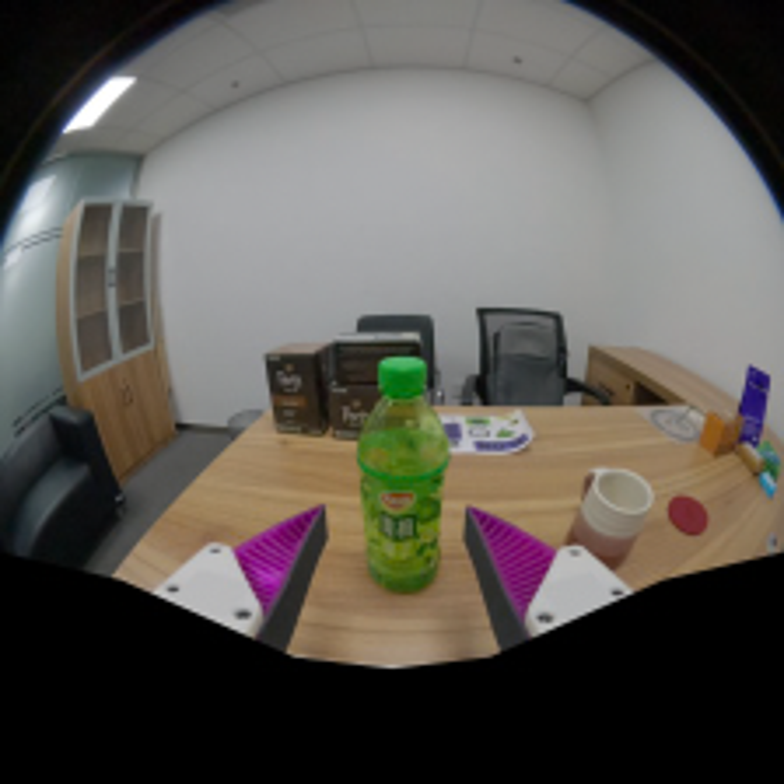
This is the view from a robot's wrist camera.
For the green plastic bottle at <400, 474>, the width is 5 cm.
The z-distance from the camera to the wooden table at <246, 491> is 40 cm.
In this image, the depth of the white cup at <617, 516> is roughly 19 cm.
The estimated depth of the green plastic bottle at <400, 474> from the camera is 19 cm.
